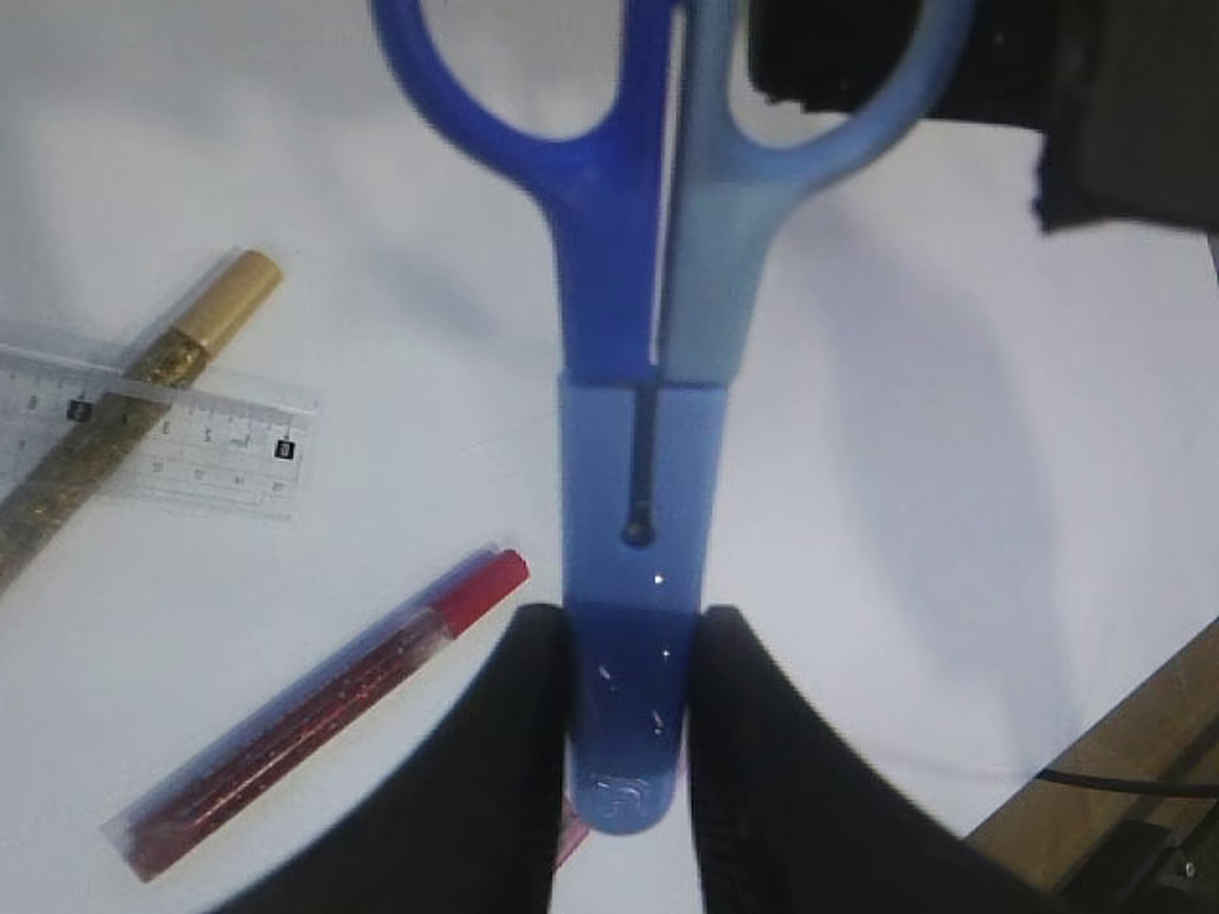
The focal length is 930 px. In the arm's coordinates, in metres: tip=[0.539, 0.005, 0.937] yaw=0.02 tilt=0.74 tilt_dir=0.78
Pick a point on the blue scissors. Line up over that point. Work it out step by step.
Blue scissors: at (639, 286)
Going straight down, the gripper lands at: (629, 672)
Error right in the image ≈ -0.019 m
Error up in the image ≈ 0.041 m
Image right, in the arm's axes = (cos(yaw), sin(yaw)) = (cos(0.02), sin(0.02)) = (1.000, 0.020)
Image up, in the arm's axes = (-sin(yaw), cos(yaw)) = (-0.020, 1.000)
Move = error right × image right + error up × image up = -0.019 × (1.000, 0.020) + 0.041 × (-0.020, 1.000) = (-0.020, 0.041) m
Target = tip + move = (0.539, 0.005) + (-0.020, 0.041) = (0.519, 0.046) m
Distance to move = √((-0.020)² + 0.041²) = 0.046 m
Lined up before the move (within 0.02 m)? 0.046 ≥ 0.02, so no
